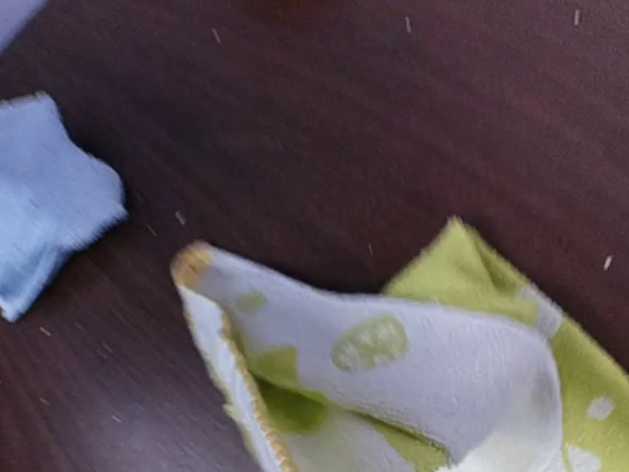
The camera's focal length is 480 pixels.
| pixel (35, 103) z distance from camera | 310 mm |
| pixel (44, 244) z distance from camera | 276 mm |
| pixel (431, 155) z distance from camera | 268 mm |
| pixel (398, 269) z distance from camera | 249 mm |
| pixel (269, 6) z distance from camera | 342 mm |
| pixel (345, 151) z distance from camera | 281 mm |
